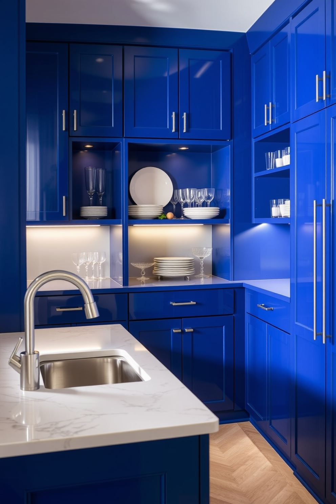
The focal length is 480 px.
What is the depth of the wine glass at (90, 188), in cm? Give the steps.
Endpoints: (90, 167), (90, 205)
True size ≈ 28.2 cm
Size in pixels = 205 − 167 = 38 px
Distance from the camera = focal length × true size ÷ size in pixels = 480 × 28.2 ÷ 38 = 356.2 cm
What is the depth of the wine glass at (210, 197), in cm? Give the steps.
Endpoints: (209, 188), (209, 206)
True size ≈ 13.9 cm
Size in pixels = 206 − 188 = 18 px
Distance from the camera = focal length × true size ÷ size in pixels = 480 × 13.9 ÷ 18 = 370.7 cm
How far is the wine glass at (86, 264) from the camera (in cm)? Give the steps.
Endpoints: (88, 252), (87, 282)
True size ≈ 21.2 cm
Size in pixels = √((88 − 87)² + (282 − 252)²) = 30 px
Distance from the camera = focal length × true size ÷ size in pixels = 480 × 21.2 ÷ 30 = 339.2 cm
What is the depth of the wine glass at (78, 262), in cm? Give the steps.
Endpoints: (78, 253), (78, 274)
True size ≈ 15.1 cm
Size in pixels = 274 − 253 = 21 px
Distance from the camera = focal length × true size ÷ size in pixels = 480 × 15.1 ÷ 21 = 345.1 cm
